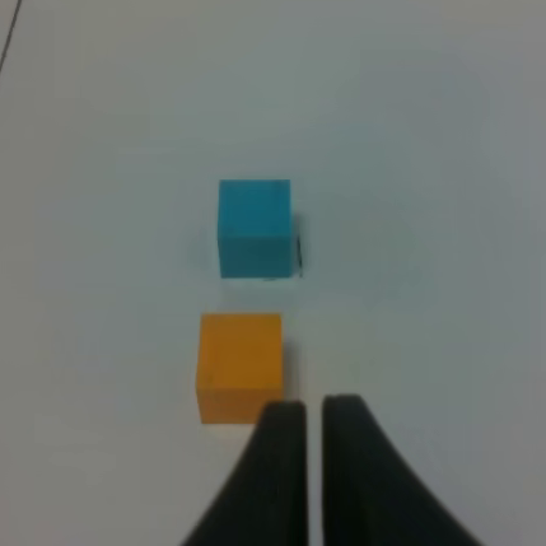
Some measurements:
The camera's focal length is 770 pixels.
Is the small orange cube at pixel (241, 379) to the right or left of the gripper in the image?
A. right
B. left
B.
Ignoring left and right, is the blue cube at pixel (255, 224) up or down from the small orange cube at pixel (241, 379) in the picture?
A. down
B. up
B.
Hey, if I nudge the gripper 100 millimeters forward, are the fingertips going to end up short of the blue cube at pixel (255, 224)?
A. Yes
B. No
A.
